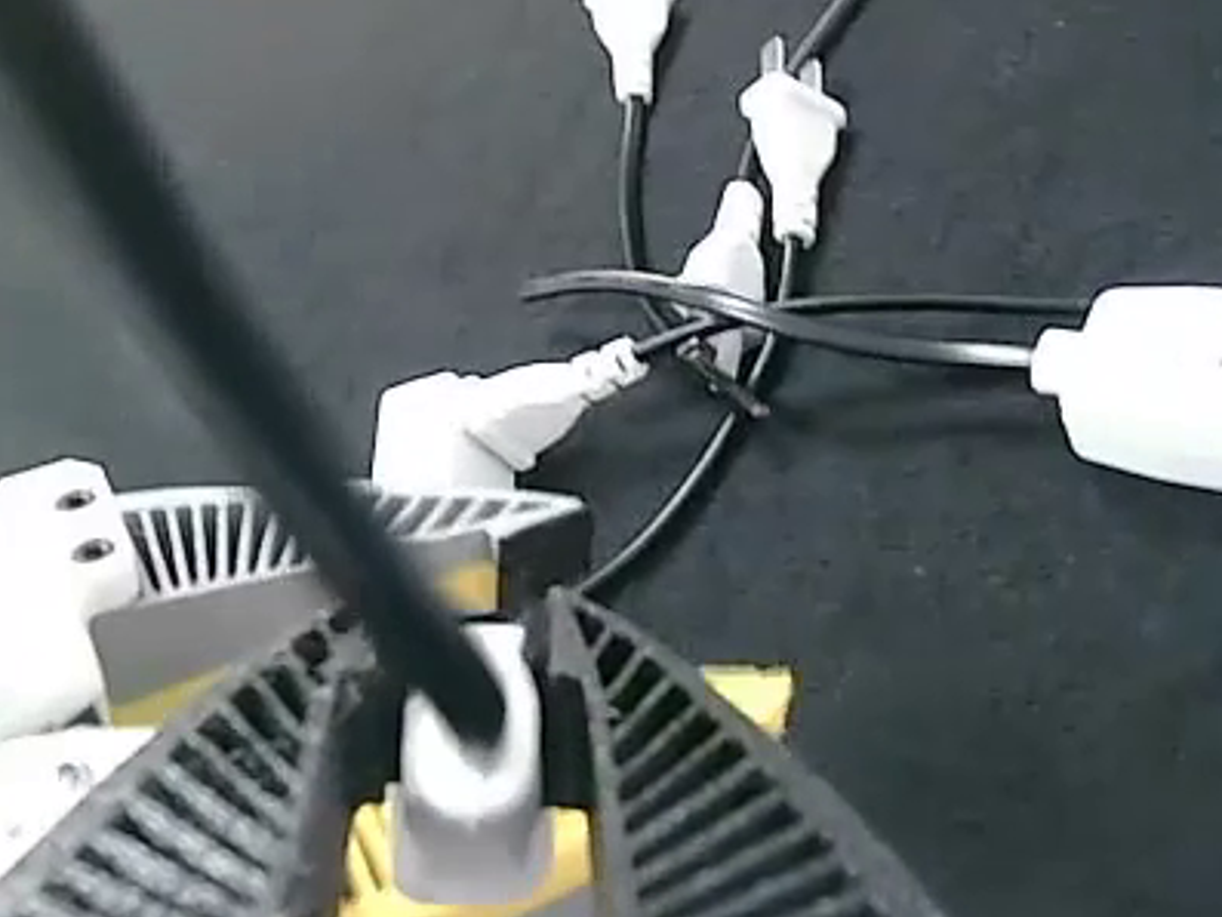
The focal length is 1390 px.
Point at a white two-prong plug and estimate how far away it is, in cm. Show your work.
Position in the image: (463, 789)
Endpoints: (399, 770), (543, 758)
Span in pixels = √((543 − 399)² + (770 − 758)²) = 144 px
Actual span ≈ 1.2 cm
Distance = focal length × actual span / span in pixels = 1390 × 1.2 / 144 = 11.6 cm
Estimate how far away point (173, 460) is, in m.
0.40
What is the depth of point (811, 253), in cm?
31.2
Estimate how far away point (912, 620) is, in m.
0.25
